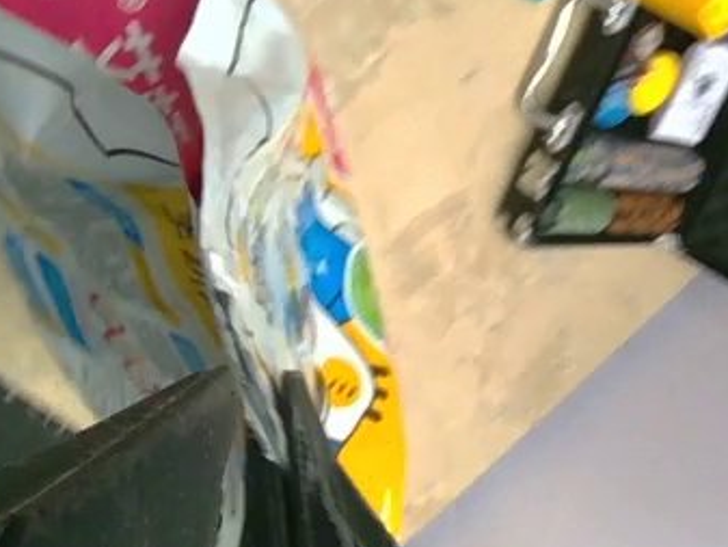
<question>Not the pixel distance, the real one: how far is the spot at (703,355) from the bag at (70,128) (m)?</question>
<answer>0.853</answer>
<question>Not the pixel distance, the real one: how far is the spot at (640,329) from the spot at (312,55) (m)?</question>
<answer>0.608</answer>
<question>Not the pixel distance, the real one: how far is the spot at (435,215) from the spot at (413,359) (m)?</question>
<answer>0.149</answer>
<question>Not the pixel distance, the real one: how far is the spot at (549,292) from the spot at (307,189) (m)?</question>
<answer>0.464</answer>
